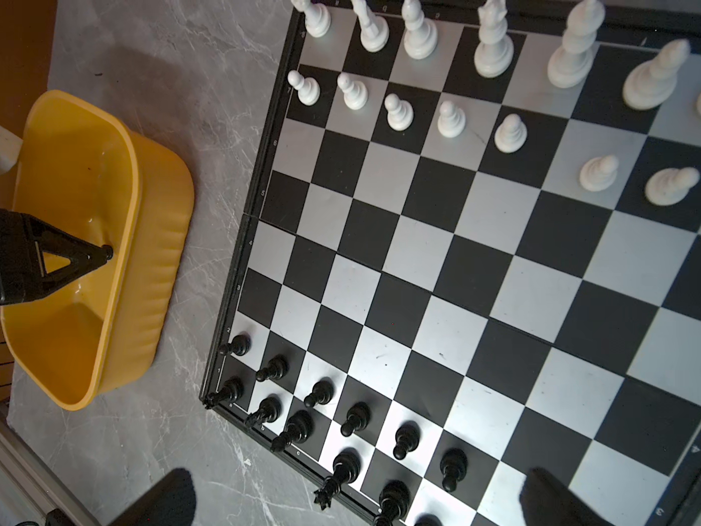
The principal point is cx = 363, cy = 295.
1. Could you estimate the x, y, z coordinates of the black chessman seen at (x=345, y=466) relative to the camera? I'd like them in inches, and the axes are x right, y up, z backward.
[-0.3, -4.4, -9.2]
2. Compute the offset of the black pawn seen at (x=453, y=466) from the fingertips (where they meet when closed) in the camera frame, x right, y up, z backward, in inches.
[2.4, -1.9, -4.4]
